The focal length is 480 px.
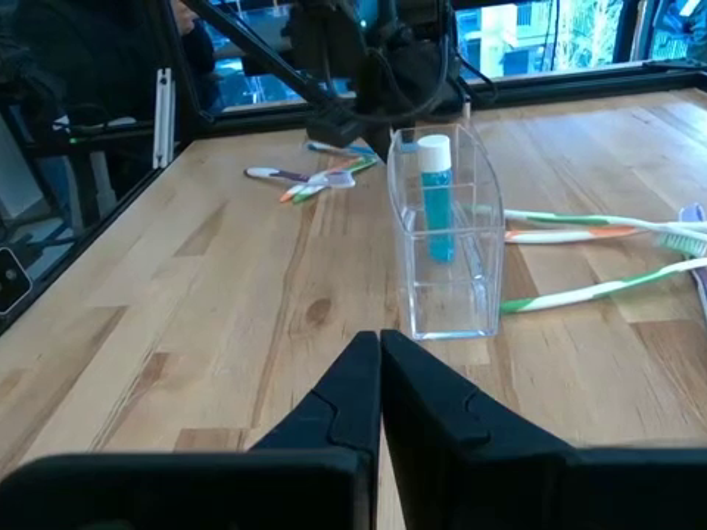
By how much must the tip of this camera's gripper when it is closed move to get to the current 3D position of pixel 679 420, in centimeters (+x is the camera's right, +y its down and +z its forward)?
(14.9, 5.6, 12.1)

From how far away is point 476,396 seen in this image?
7.2 cm

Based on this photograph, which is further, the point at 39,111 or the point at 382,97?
the point at 39,111

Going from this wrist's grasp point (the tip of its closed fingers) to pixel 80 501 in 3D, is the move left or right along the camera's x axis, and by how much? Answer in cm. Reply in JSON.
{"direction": "left", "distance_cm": 2.7}

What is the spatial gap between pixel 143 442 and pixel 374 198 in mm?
319

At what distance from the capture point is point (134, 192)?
1.960ft

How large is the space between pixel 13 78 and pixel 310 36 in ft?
2.083

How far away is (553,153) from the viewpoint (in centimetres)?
53.3

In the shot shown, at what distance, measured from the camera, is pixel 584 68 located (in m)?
0.748

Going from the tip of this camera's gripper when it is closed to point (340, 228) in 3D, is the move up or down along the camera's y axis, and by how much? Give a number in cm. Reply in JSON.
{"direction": "up", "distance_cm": 5.2}

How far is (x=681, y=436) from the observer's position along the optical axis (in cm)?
22.3

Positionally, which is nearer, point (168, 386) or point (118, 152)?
point (168, 386)

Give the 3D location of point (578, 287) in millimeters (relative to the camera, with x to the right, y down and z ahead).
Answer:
(155, 16, 332)

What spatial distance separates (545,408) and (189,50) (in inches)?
28.26

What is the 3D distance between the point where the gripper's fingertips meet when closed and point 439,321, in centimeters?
21.4

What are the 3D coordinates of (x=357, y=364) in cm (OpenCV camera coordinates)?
(0.1, 1.8, 8.4)

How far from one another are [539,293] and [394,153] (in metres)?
0.145

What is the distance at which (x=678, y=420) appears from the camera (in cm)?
23.1

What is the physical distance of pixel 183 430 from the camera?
0.858 feet

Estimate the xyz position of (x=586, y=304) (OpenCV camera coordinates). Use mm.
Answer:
(154, 26, 316)

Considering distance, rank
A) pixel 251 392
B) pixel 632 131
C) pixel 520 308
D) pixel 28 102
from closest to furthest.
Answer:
1. pixel 251 392
2. pixel 520 308
3. pixel 632 131
4. pixel 28 102

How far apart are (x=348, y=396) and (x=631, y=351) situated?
258 mm

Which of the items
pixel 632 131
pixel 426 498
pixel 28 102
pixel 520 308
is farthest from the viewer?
pixel 28 102

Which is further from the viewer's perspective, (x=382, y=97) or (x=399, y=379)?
(x=382, y=97)

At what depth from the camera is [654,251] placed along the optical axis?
1.160 ft

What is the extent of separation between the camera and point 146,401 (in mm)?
286

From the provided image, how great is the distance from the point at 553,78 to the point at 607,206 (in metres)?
0.384
